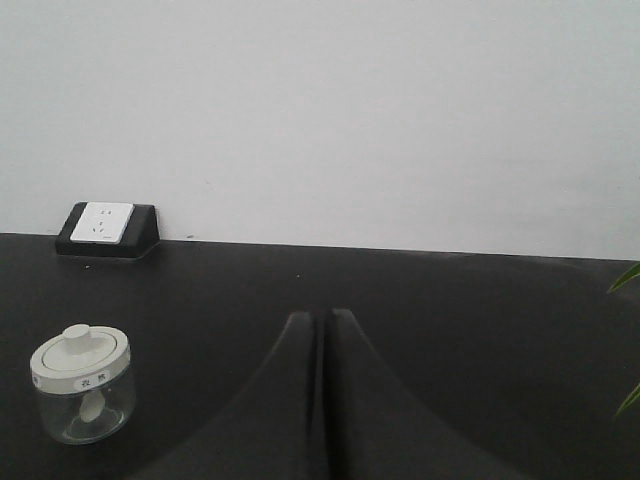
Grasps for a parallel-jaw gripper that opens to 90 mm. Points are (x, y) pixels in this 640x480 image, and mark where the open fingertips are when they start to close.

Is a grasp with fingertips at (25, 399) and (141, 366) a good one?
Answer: No

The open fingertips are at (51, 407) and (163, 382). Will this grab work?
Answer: No

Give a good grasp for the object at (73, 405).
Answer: [[25, 378], [135, 348]]

